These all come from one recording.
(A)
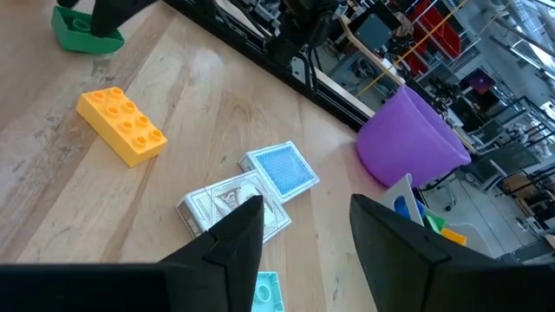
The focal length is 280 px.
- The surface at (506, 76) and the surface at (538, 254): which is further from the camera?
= surface at (506, 76)
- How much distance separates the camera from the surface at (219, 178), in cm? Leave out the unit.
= 27.4
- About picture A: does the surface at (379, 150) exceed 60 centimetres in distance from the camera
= no
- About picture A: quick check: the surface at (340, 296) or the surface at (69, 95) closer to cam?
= surface at (69, 95)
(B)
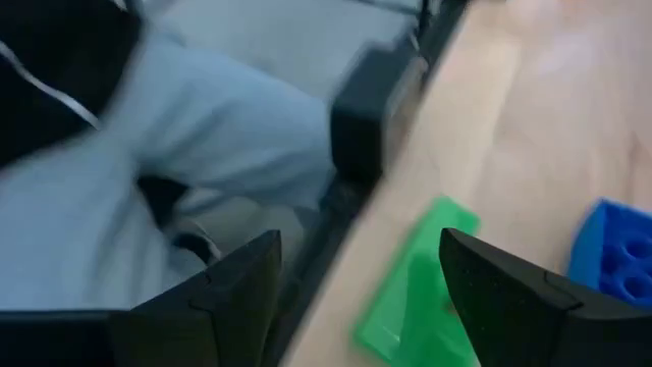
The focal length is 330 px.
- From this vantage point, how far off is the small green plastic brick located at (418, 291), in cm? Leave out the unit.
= 11.1
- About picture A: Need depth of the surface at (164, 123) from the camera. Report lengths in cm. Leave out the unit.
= 27.1
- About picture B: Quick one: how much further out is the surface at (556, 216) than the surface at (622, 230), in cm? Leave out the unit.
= 2.9
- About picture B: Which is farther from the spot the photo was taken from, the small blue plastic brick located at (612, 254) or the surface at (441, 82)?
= surface at (441, 82)
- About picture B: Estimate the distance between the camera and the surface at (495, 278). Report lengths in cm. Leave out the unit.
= 7.5
